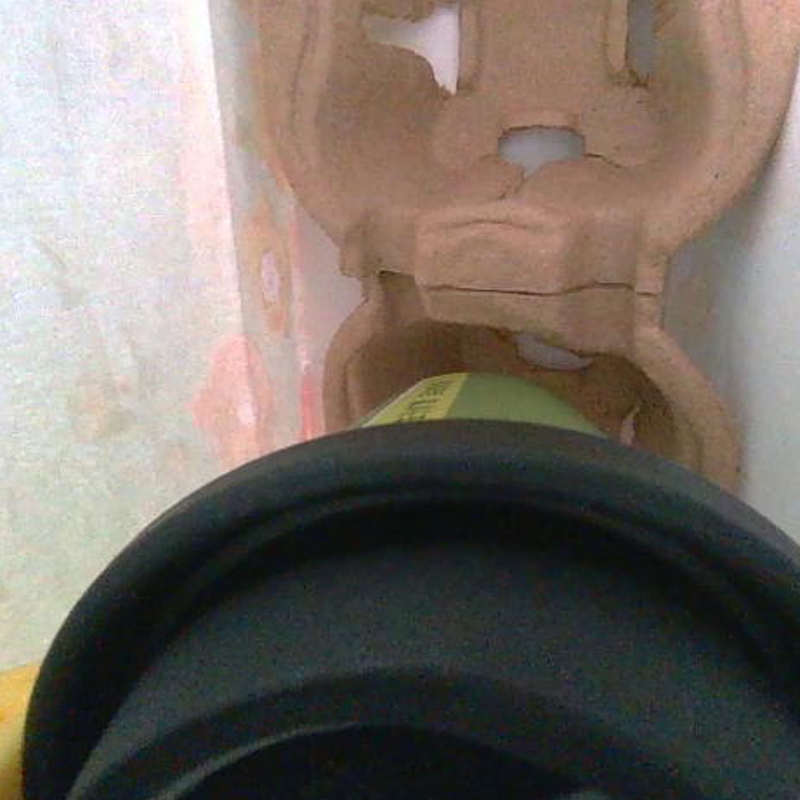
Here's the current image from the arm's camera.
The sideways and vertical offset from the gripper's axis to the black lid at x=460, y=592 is 0.0 cm right and 3.3 cm up.
